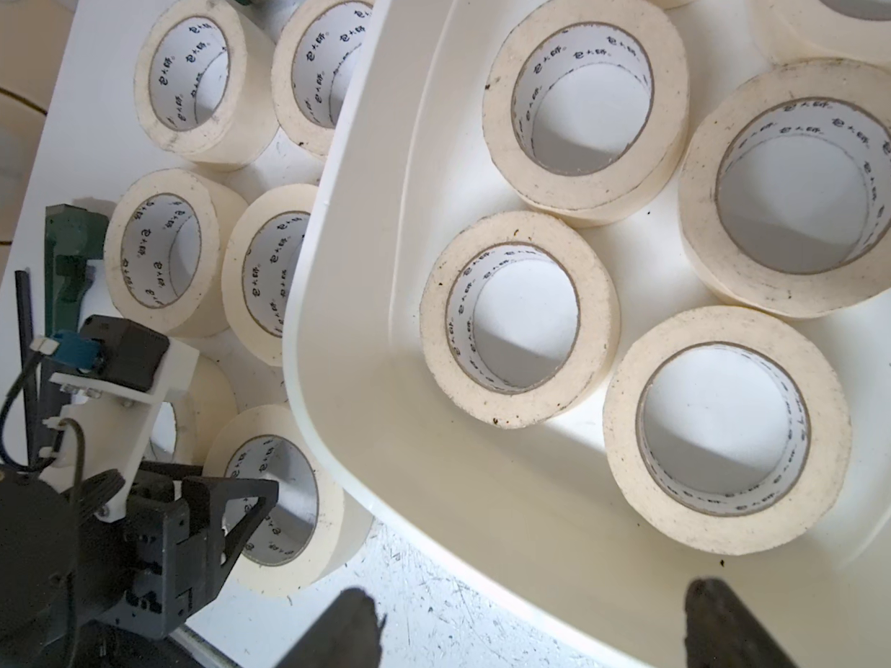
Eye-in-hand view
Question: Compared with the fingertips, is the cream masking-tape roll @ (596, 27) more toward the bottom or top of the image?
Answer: The cream masking-tape roll @ (596, 27) is closer to the top edge than the fingertips.

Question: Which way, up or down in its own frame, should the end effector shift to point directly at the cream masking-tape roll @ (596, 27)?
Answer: Shift up.

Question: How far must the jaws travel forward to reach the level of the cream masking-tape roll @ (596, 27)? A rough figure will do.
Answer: 0.25m or so.

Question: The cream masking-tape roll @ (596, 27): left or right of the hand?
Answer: Easy: right.

